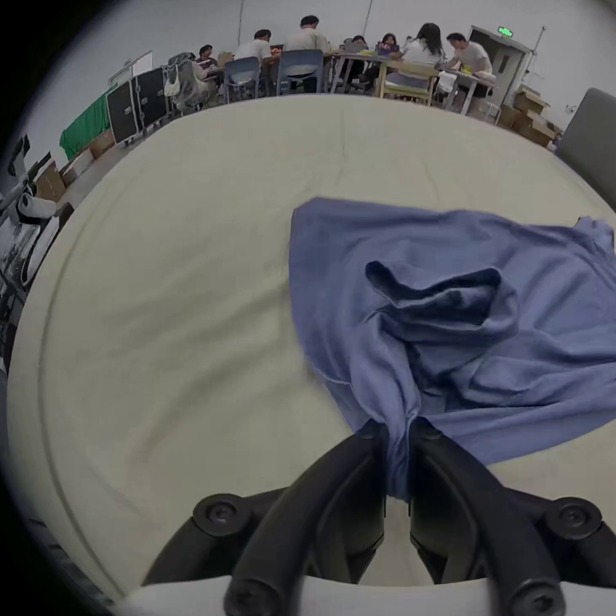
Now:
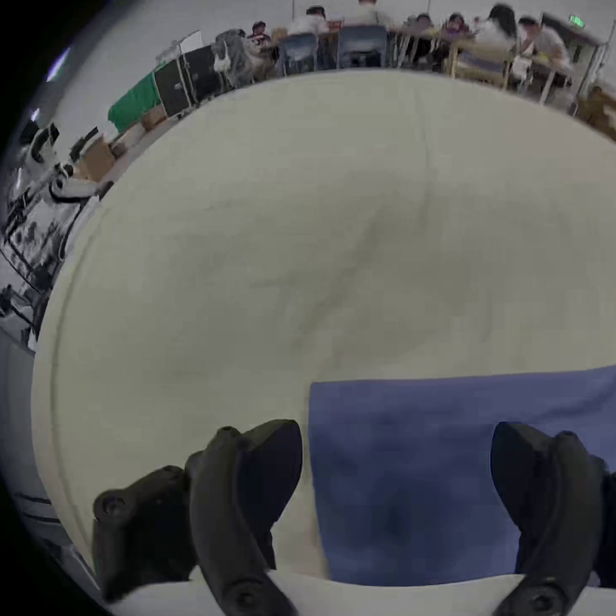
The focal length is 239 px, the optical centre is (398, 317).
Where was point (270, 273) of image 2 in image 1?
[260, 194]
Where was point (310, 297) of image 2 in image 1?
[281, 199]
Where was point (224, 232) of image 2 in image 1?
[228, 184]
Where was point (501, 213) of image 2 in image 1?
[380, 169]
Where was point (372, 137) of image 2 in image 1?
[310, 142]
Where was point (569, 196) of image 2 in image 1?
[433, 161]
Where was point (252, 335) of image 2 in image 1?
[252, 213]
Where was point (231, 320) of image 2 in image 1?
[239, 211]
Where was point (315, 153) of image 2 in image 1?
[277, 151]
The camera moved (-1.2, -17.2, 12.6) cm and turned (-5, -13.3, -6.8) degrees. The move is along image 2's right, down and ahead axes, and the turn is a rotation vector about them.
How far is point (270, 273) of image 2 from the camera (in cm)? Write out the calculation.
Same point in image 1: (260, 194)
Lens distortion: too large to triangulate
Estimated depth ≈ 14.5 cm
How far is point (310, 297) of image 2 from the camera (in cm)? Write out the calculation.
Same point in image 1: (281, 199)
Lens distortion: too large to triangulate
Estimated depth ≈ 13.9 cm
